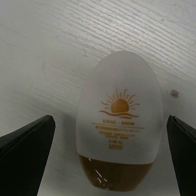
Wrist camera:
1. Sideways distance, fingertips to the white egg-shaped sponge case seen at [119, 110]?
Right 6 millimetres.
